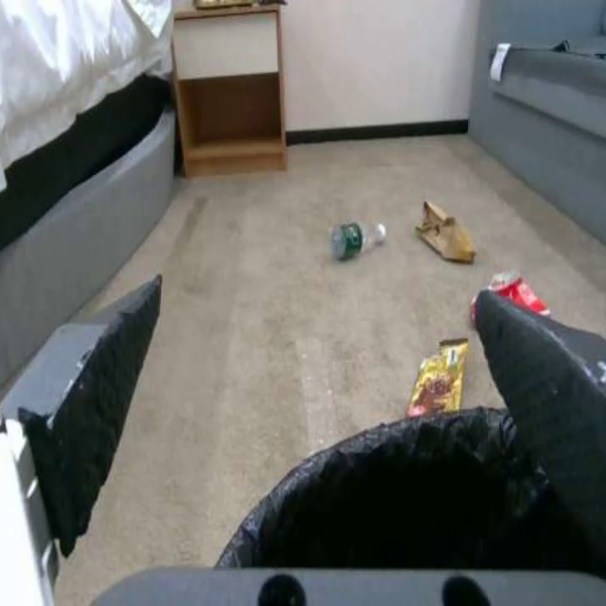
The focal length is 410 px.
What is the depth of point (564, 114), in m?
1.098
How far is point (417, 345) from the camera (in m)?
0.774
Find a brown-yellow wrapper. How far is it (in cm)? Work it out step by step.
Pixel: (439, 380)
Endpoints: (417, 374), (463, 380)
Size in the image = √((463 - 417)² + (380 - 374)²) = 46 px
Actual size ≈ 7.4 cm
Depth = focal length · actual size / size in the image = 410 · 7.4 / 46 = 66.0 cm
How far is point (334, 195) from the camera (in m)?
1.367
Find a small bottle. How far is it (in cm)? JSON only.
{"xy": [353, 238], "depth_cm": 101.0}
